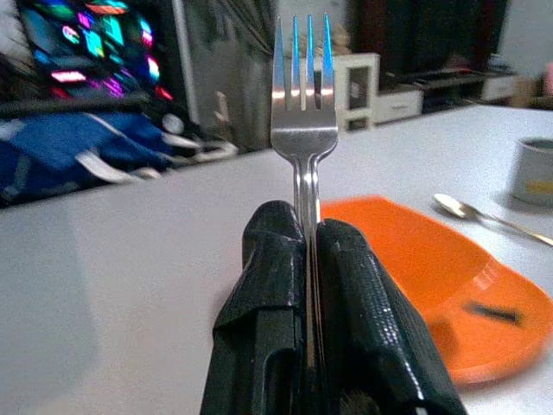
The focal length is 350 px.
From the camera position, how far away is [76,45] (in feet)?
3.609

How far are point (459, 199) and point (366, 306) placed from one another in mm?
562

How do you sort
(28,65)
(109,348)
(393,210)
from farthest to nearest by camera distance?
1. (28,65)
2. (393,210)
3. (109,348)

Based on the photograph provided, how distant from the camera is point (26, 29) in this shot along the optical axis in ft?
3.323

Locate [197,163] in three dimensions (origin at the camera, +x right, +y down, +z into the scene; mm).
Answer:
(-209, -109, 890)

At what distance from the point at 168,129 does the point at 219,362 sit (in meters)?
1.043

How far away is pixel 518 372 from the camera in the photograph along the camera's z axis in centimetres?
25.8

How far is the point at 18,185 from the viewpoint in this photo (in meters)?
0.701

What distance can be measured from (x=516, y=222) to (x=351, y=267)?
51.3 centimetres

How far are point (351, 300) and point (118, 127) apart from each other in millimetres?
868

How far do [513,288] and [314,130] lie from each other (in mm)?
305

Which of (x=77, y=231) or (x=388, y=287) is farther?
(x=77, y=231)

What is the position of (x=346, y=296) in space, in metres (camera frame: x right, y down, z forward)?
(0.012, 0.016, 0.064)

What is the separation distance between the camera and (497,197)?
0.553 m

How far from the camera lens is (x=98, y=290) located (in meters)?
0.385

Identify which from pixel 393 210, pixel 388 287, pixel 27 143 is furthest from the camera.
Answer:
pixel 27 143

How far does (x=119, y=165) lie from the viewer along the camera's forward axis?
81.5 centimetres

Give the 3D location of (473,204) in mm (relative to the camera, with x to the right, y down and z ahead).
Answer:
(296, -4, 535)

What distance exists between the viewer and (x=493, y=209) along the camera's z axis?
0.517m

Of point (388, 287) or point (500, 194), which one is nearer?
point (388, 287)

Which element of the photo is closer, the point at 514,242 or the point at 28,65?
the point at 514,242

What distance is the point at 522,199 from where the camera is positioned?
52.9cm

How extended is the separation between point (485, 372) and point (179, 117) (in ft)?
3.221
